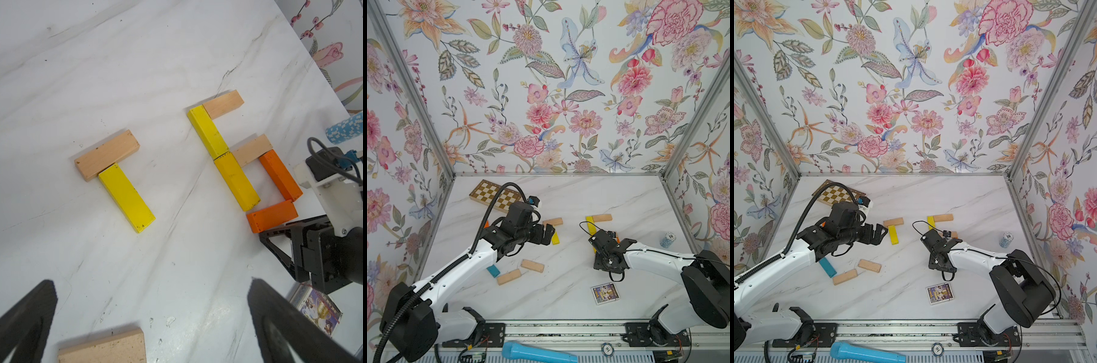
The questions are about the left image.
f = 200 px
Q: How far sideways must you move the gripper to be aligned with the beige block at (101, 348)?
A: Left 5.4cm.
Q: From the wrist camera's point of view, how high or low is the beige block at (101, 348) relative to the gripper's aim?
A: Down 15.8cm.
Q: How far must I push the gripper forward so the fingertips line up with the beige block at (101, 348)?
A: ~5.2cm.
